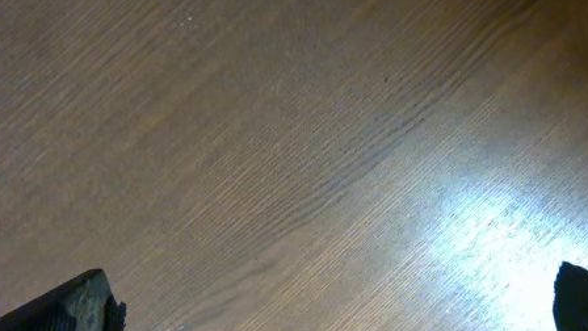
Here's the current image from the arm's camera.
depth to the table at (491, 233) = 34.2 cm.
lens-to-point (231, 243) distance = 32.4 cm.
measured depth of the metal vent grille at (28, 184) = No metal vent grille in view.
